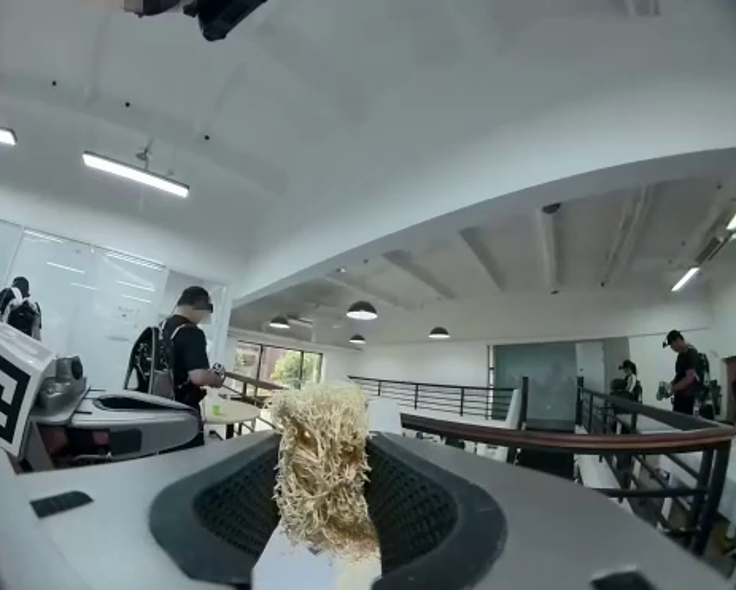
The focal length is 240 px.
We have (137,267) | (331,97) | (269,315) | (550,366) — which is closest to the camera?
(331,97)

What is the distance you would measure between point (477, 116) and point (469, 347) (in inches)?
194.93

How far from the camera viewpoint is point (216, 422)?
1297mm

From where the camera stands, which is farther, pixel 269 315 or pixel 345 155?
pixel 269 315

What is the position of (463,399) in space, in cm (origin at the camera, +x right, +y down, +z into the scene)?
(224.3, 235.2, 509.6)

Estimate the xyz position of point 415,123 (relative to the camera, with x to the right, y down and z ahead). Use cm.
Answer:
(39.1, -130.8, 165.6)

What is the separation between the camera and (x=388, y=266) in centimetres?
450.4

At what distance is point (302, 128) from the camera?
224.5cm

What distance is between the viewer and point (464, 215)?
4.244 feet

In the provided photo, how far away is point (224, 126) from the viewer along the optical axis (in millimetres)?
2073

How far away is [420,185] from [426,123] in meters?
0.58

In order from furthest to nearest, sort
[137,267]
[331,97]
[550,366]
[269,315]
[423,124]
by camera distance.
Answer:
[269,315]
[550,366]
[137,267]
[331,97]
[423,124]

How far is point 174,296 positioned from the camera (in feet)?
8.70

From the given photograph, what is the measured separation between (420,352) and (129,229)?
6349 millimetres

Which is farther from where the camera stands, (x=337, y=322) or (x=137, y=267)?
(x=337, y=322)

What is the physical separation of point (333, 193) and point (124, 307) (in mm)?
2871

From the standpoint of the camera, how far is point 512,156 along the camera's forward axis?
3.678 ft

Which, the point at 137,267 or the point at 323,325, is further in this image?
the point at 323,325

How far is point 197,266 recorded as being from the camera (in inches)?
112.80

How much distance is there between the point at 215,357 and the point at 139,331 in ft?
3.58

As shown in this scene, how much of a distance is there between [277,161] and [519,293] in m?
5.24

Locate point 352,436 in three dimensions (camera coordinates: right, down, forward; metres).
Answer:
(-0.006, 0.062, 0.095)

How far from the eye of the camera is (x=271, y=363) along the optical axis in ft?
17.01
